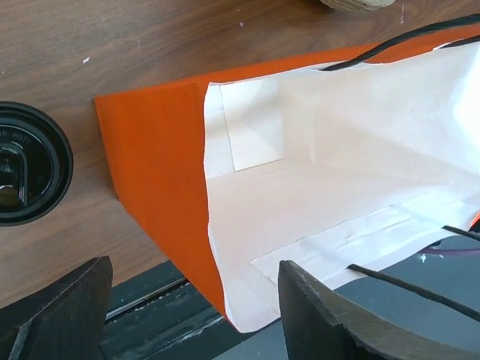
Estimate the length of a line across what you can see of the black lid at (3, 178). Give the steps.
Actual size ~ 8.5 cm
Edge pixels: (3, 102), (3, 224)
Size in pixels = 224 - 102 = 122 px
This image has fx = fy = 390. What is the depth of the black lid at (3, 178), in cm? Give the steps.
Depth = focal length * actual size / size in pixels = 390 * 8.5 / 122 = 27.2 cm
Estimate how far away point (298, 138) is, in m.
0.456
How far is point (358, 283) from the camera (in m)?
0.569
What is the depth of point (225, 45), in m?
0.427
